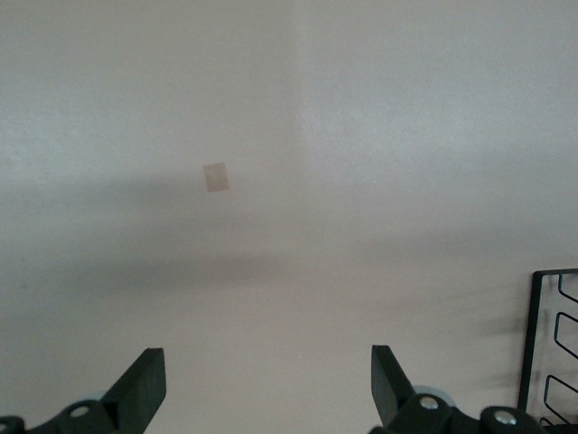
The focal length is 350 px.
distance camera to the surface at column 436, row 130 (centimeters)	38.9
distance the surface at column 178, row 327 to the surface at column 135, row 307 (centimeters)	5.5
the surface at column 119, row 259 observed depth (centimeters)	39.7
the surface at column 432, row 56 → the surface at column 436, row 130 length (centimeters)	7.8
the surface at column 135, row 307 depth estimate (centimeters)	41.0
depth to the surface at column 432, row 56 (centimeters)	37.4
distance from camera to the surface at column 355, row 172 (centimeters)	39.3
